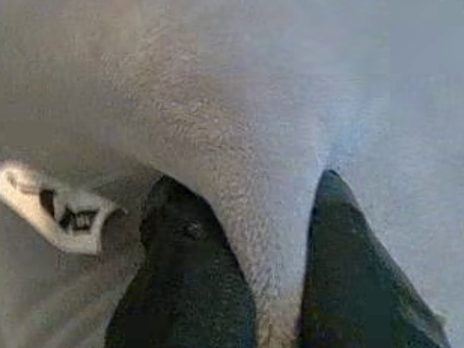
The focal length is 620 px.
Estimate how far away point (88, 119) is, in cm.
10.6
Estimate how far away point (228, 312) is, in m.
0.06
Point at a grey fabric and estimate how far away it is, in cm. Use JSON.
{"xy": [118, 26], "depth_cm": 10.5}
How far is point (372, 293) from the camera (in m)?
0.06
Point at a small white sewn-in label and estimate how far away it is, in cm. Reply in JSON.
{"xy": [68, 214], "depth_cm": 11.2}
